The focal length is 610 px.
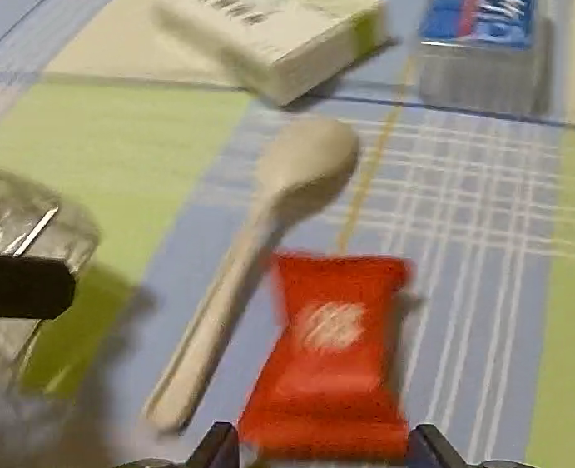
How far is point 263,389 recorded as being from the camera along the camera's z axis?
16.0cm

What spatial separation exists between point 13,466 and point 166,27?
24.6cm

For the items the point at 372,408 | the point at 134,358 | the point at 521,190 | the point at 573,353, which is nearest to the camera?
the point at 372,408

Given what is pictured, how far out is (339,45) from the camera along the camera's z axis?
0.916 feet

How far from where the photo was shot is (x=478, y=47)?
24.1 centimetres

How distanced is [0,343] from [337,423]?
0.341 ft

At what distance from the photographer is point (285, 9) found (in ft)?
0.956

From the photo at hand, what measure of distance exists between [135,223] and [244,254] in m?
0.053

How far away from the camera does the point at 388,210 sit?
0.232 m

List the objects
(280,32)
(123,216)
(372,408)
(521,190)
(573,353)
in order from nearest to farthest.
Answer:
(372,408) → (573,353) → (521,190) → (123,216) → (280,32)

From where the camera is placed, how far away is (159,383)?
0.650 ft

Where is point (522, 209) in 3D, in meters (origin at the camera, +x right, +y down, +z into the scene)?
(0.087, -0.010, 0.221)

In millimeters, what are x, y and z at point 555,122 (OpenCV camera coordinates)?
(114, -50, 248)

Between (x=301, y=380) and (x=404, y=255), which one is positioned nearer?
(x=301, y=380)

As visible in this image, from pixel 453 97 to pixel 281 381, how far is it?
16.3cm

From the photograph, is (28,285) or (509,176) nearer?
(28,285)

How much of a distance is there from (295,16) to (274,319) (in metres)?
0.154

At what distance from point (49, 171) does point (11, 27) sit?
18.8 centimetres

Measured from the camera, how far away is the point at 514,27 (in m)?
0.245

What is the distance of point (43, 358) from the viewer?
0.213 metres

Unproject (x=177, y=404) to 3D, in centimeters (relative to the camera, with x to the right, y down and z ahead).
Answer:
(-3.5, 5.3, 19.0)

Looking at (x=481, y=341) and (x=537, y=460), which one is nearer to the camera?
(x=537, y=460)

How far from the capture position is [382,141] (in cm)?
25.7
